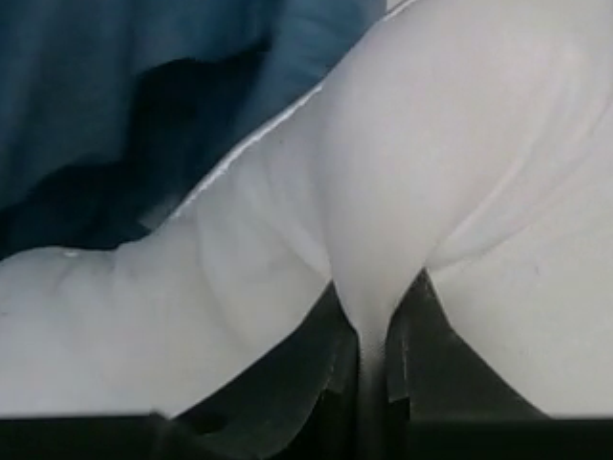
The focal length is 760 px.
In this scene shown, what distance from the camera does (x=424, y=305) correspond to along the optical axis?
0.377 feet

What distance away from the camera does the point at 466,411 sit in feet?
0.253

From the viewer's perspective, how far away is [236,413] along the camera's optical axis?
0.081 m

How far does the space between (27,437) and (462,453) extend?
0.064ft

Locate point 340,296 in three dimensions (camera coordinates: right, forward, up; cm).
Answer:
(0.6, 12.3, -1.0)

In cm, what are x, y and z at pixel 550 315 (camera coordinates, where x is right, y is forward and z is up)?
(10.8, 32.7, -3.8)

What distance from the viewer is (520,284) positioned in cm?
33.6

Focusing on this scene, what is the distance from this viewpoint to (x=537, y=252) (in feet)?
1.107

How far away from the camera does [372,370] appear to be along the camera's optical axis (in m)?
0.096

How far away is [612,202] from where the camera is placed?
1.094 feet

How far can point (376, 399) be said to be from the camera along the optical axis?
9.1 cm

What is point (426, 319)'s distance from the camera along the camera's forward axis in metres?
0.109

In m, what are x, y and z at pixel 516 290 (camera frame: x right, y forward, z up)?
(0.095, 0.335, -0.027)

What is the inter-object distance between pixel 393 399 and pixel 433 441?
0.050 meters
